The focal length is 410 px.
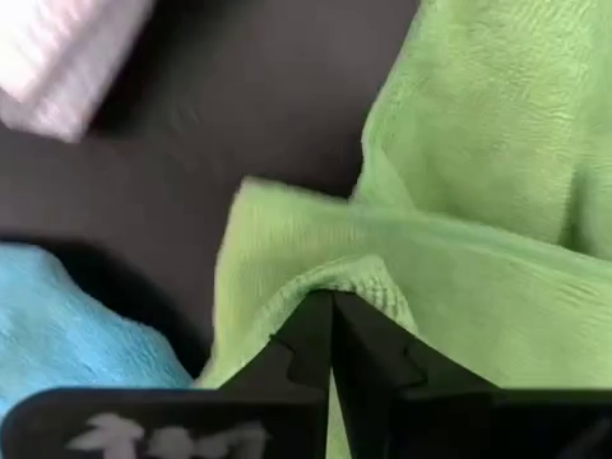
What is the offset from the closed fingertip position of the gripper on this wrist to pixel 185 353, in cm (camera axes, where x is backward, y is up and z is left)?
(-7.5, -3.7, 6.0)

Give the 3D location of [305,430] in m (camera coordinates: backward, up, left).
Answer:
(-0.035, -0.017, 0.000)

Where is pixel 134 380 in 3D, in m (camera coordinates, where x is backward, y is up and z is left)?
(-0.147, -0.055, 0.063)

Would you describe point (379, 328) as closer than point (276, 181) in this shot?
Yes

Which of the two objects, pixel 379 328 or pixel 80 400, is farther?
pixel 379 328

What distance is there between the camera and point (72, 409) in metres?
0.03

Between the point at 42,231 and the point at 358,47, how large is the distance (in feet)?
0.52

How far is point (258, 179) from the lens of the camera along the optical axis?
164mm

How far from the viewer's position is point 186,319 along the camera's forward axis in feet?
0.59

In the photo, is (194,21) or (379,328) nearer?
(379,328)

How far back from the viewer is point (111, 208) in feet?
0.57

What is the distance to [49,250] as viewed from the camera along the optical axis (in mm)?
183

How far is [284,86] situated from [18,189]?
12.9 cm

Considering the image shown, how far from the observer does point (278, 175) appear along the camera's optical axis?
16.3 centimetres

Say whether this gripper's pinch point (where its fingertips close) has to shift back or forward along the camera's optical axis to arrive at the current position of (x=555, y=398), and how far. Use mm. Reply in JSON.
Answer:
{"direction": "back", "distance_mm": 74}

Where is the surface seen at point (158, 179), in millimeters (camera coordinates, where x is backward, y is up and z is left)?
(-169, 21, 61)

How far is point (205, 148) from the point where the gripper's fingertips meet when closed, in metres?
0.09

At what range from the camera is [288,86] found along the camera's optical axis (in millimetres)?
155

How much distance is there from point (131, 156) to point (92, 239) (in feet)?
0.14

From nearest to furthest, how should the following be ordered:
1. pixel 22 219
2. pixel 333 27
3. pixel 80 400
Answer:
pixel 80 400, pixel 333 27, pixel 22 219

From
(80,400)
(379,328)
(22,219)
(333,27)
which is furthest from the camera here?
(22,219)

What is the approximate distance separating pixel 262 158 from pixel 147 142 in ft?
0.16

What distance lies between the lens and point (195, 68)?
0.518 ft

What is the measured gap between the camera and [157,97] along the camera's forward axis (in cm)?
16.2

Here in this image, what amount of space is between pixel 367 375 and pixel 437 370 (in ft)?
0.04

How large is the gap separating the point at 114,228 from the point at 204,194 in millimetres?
45

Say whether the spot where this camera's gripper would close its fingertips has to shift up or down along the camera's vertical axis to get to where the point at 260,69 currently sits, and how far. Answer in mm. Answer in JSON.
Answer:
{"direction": "up", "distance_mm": 79}
